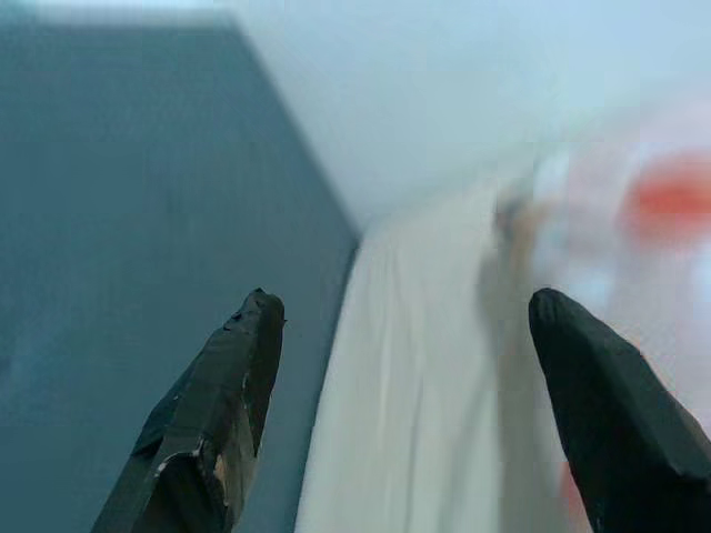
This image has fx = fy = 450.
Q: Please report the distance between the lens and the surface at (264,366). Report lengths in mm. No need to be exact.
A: 88 mm.
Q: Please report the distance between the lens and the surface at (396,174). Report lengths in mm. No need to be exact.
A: 851 mm.
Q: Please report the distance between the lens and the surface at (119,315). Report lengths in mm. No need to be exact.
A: 304 mm.
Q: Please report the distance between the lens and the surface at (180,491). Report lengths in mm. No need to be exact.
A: 62 mm.
